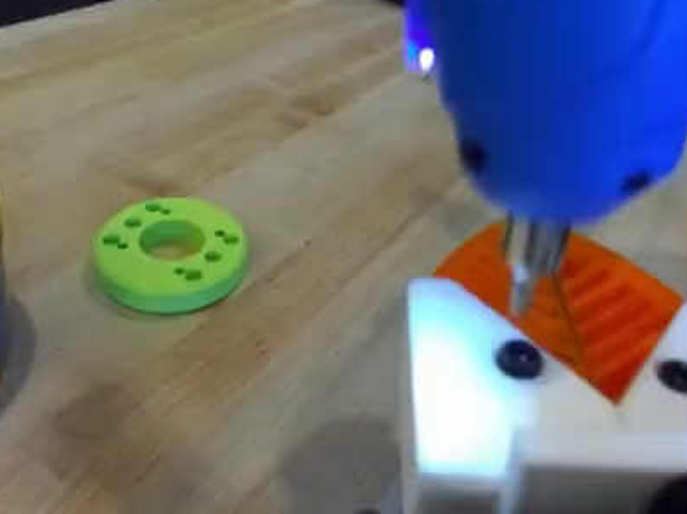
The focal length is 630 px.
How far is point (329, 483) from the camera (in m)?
0.295
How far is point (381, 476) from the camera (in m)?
0.301
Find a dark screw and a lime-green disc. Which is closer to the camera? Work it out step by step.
Dark screw: pixel (513, 364), depth ≈ 11.0 cm
Lime-green disc: pixel (170, 246), depth ≈ 39.6 cm
Depths: 11.0 < 39.6
Closer to the camera: dark screw
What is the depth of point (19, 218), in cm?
40.3
